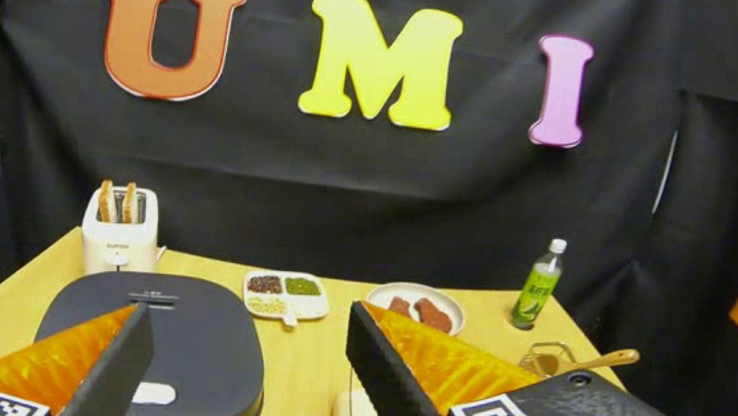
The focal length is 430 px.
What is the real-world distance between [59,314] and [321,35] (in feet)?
2.493

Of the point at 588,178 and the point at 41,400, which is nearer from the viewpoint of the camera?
the point at 41,400

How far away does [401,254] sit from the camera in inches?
39.74

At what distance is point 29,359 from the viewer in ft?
0.275

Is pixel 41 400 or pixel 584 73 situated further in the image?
pixel 584 73

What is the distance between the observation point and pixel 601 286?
1012mm

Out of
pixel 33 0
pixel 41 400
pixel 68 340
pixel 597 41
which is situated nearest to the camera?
pixel 41 400

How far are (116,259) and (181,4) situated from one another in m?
0.614

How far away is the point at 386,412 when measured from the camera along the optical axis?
114mm

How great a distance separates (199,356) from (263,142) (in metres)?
0.615

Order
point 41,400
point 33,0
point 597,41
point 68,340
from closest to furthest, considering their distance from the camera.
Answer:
1. point 41,400
2. point 68,340
3. point 33,0
4. point 597,41

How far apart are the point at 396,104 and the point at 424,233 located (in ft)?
1.130

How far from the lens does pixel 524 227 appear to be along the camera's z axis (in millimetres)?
1014

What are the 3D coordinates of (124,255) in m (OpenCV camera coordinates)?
(-0.350, 0.094, 0.546)

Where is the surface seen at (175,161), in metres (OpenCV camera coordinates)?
(-0.410, -0.105, 0.831)

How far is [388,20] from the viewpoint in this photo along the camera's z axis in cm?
82.7

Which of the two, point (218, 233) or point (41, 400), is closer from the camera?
point (41, 400)

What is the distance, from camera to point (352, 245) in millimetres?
978

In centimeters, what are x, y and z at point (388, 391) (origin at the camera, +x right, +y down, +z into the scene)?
(0.9, 6.1, 11.5)

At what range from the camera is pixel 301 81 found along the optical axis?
0.840 metres

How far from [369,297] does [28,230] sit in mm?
838

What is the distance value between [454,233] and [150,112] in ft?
2.507

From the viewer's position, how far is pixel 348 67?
844 millimetres
